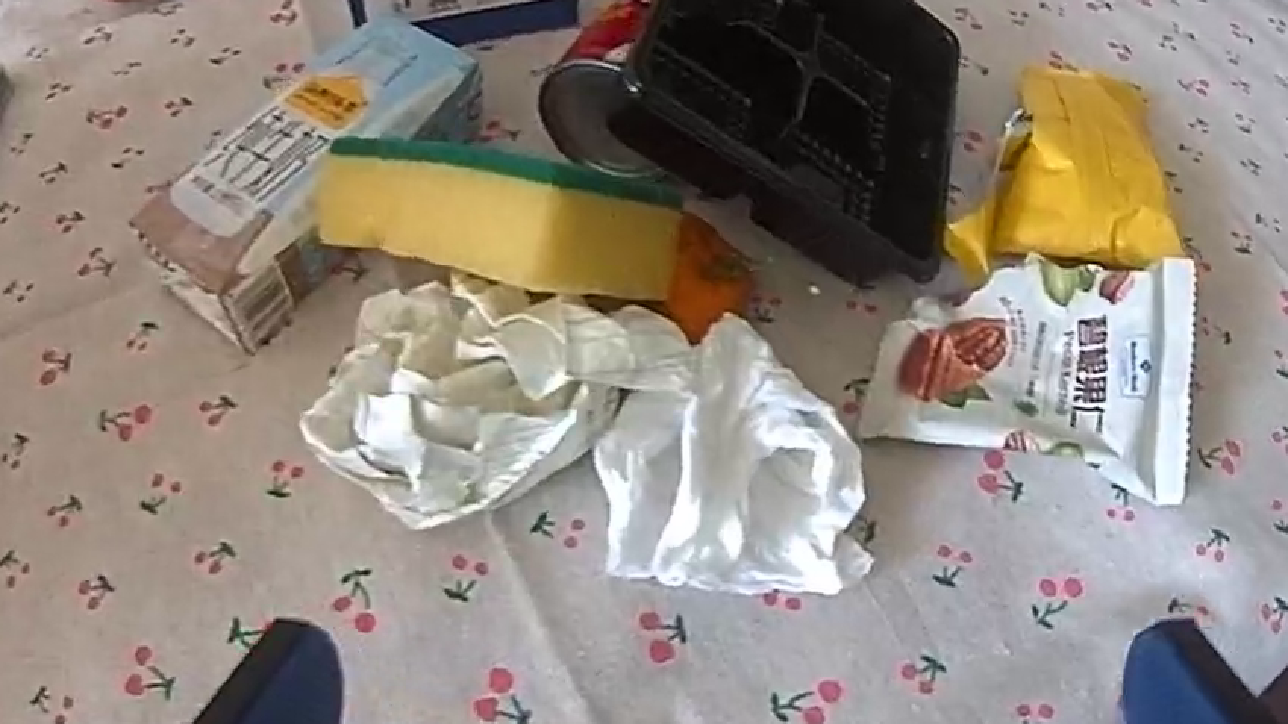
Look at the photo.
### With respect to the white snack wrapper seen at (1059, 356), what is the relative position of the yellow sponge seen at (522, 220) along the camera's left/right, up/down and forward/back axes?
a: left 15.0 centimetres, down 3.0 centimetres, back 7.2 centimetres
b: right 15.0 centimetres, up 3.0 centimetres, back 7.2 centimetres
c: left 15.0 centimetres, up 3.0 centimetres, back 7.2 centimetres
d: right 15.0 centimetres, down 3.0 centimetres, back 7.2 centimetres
c

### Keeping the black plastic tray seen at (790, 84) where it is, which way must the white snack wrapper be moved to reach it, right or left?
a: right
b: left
b

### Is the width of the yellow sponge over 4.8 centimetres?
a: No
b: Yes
a

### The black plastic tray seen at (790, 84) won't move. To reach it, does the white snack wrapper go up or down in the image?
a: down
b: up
b

